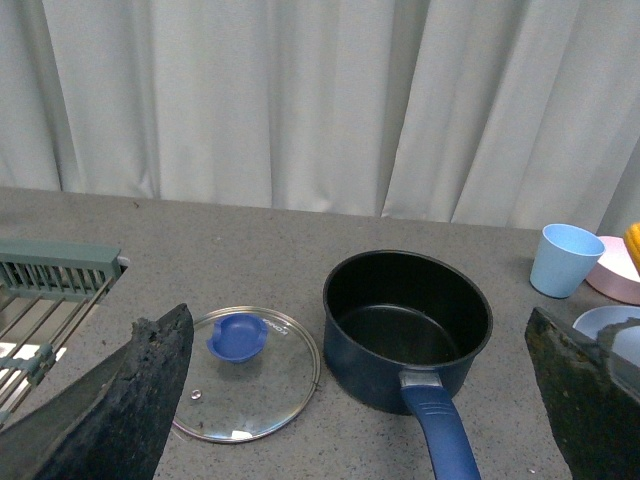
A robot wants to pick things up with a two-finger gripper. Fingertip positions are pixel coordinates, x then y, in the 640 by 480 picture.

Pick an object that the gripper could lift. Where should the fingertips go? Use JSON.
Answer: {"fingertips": [[197, 363], [278, 352]]}

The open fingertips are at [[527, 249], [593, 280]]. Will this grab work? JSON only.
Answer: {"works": true}

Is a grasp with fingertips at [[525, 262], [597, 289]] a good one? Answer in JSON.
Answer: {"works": false, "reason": "slips"}

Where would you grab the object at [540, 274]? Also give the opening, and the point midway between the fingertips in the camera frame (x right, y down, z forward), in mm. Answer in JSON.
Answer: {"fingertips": [[531, 244], [601, 270]], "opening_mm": 90, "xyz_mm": [339, 15, 547]}

